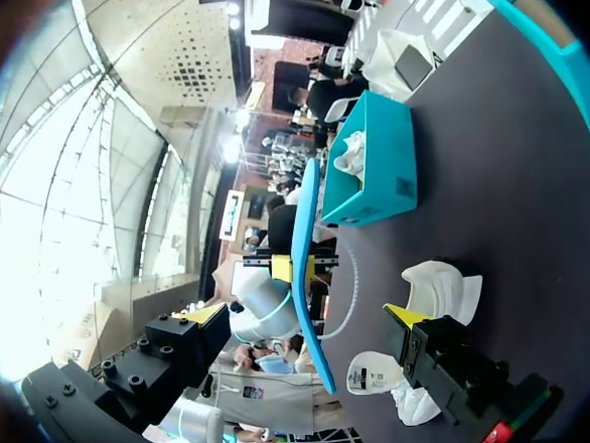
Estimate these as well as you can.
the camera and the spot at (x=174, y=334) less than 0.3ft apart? Yes.
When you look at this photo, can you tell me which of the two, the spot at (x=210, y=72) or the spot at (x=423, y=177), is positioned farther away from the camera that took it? The spot at (x=210, y=72).
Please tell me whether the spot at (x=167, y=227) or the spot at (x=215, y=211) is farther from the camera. The spot at (x=215, y=211).
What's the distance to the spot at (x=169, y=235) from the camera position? 18.9ft.
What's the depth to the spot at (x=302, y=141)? 16.1ft.
